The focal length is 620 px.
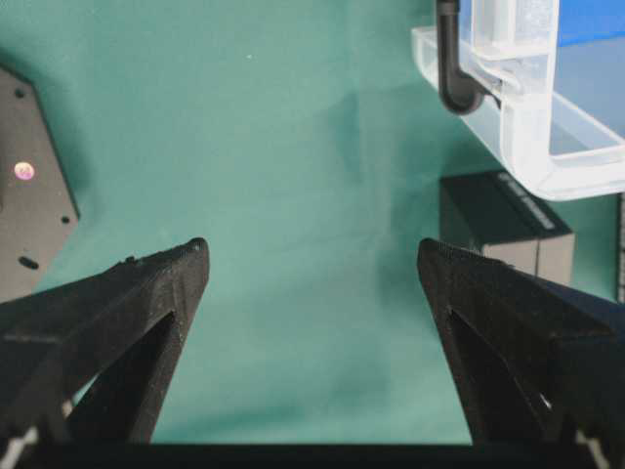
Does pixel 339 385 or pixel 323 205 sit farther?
pixel 339 385

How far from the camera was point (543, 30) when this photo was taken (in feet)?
0.69

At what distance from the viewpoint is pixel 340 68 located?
14.46 inches

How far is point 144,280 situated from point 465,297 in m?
0.07

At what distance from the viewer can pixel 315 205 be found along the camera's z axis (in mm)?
413

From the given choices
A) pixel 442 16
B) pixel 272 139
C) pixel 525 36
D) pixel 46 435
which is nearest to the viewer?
pixel 46 435

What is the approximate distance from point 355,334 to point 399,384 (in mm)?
68

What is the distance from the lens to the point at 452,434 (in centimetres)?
54.3

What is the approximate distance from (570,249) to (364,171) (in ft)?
0.44

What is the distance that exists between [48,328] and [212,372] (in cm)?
39.5

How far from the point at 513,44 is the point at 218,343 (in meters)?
0.32

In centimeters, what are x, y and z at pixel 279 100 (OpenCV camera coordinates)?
(-1.4, -7.8, 37.3)

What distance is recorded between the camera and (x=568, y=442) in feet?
0.28

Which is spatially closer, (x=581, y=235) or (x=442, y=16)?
(x=442, y=16)

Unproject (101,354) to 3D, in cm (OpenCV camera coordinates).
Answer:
(-3.3, 2.1, 10.3)

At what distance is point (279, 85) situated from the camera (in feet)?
1.21

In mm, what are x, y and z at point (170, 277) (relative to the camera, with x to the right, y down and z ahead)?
(-29, 10, 137)

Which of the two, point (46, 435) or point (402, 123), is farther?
point (402, 123)

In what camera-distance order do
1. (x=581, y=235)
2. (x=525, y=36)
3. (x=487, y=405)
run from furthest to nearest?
(x=581, y=235) → (x=525, y=36) → (x=487, y=405)

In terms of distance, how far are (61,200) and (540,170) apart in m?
0.27

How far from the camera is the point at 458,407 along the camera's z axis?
0.53 metres

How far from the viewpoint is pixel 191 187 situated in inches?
15.60

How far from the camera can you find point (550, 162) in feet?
0.76
